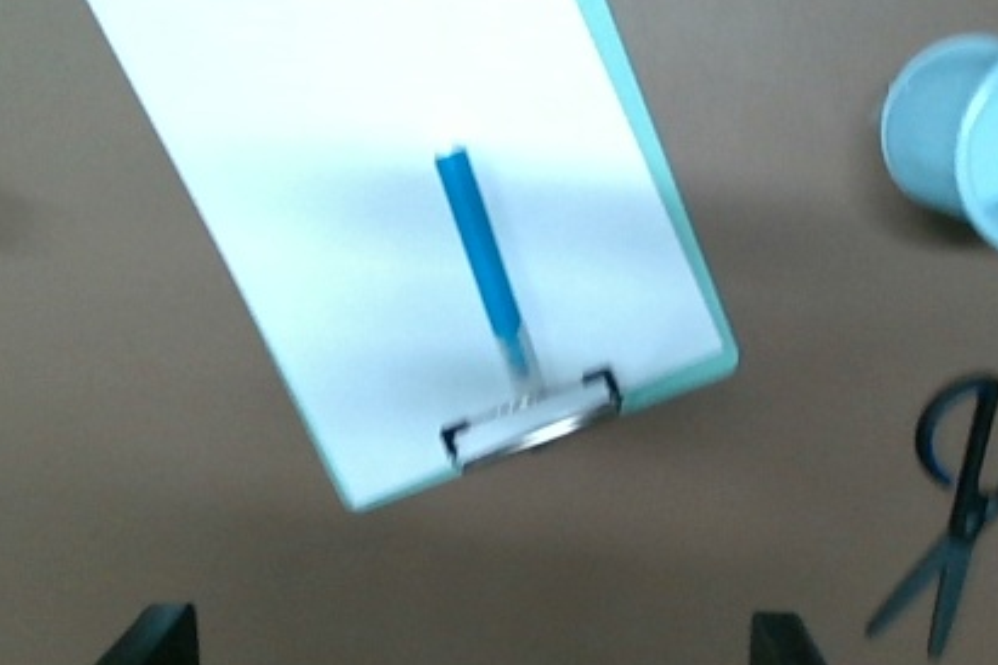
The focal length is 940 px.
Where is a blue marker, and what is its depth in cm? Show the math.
Location: (460, 185)
Opposite edges: (449, 152), (530, 394)
Apparent size = sqrt((530 - 449)^2 + (394 - 152)^2) = 255 px
Actual size: about 13.0 cm
Depth = focal length * actual size / apparent size = 940 * 13.0 / 255 = 47.9 cm
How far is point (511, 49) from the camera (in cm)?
44.6
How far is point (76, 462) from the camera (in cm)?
50.3
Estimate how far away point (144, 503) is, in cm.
50.8
